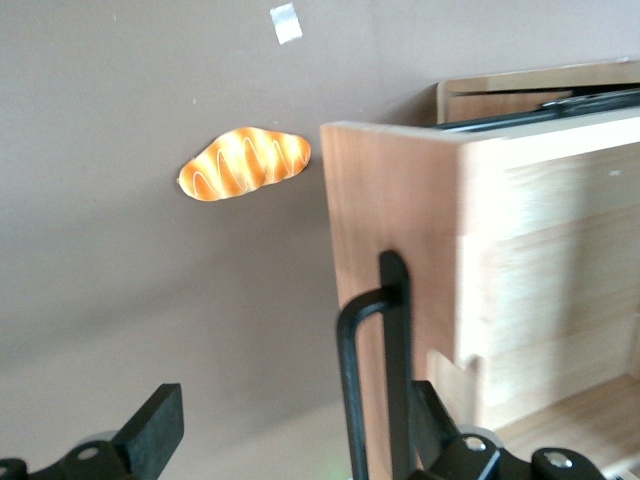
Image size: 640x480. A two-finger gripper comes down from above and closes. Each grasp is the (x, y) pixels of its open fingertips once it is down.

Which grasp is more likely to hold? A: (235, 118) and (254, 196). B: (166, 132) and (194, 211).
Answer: A

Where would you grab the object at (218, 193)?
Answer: [[231, 118], [257, 196]]

